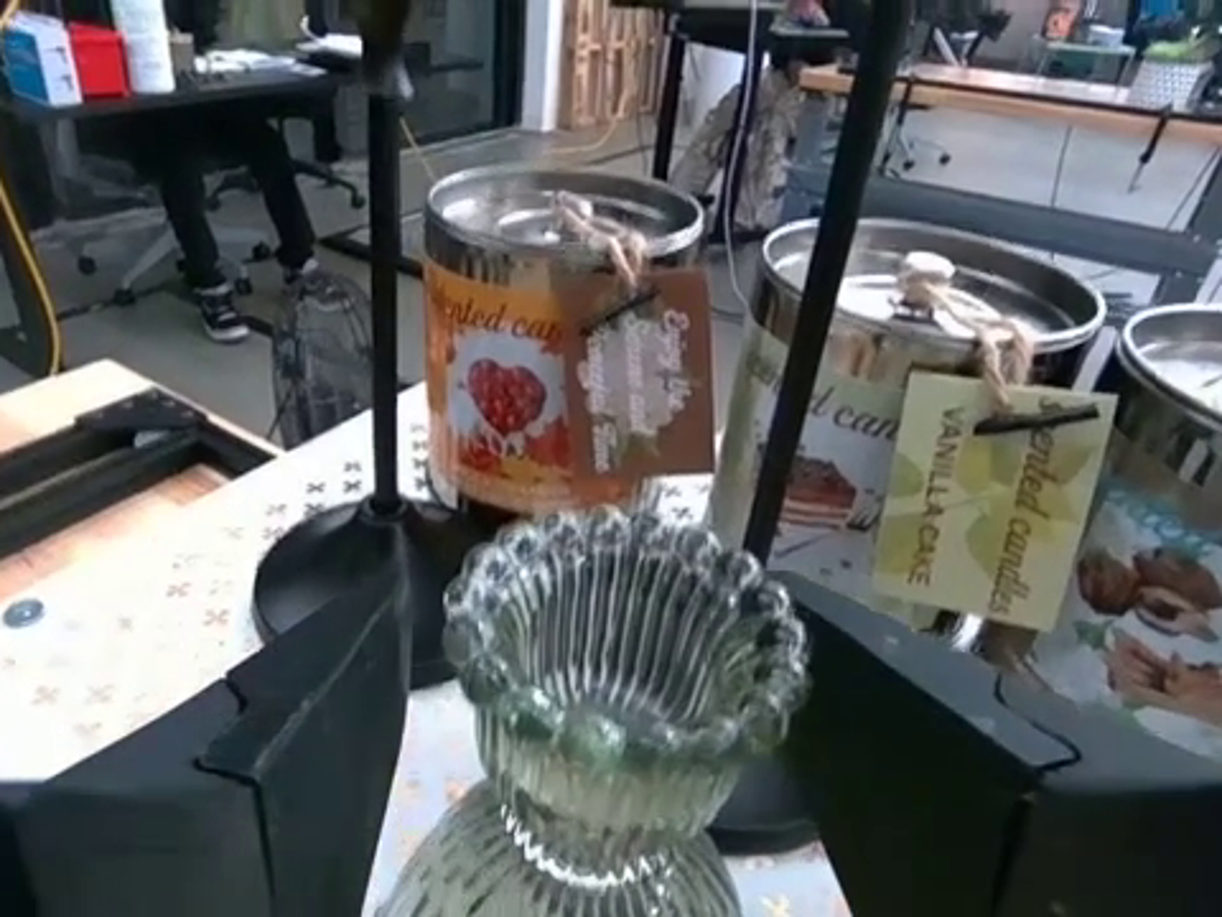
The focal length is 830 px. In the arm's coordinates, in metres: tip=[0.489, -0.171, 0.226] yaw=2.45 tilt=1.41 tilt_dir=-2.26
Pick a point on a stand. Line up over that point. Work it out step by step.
Stand: pixel (388, 543)
Where the gripper would land: (599, 599)
Offset right in the picture ≈ -0.044 m
Offset up in the picture ≈ 0.083 m
Picture right, in the arm's axes = (cos(yaw), sin(yaw)) = (cos(2.45), sin(2.45)) = (-0.770, 0.638)
Picture up, in the arm's axes = (-sin(yaw), cos(yaw)) = (-0.638, -0.770)
Move = offset right × picture right + offset up × picture up = -0.044 × (-0.770, 0.638) + 0.083 × (-0.638, -0.770) = (-0.019, -0.092) m
Target = tip + move = (0.489, -0.171) + (-0.019, -0.092) = (0.470, -0.263) m
Length of the move = √((-0.019)² + (-0.092)²) = 0.094 m
Lined up before moving (within 0.02 m)? 0.094 ≥ 0.02, so no
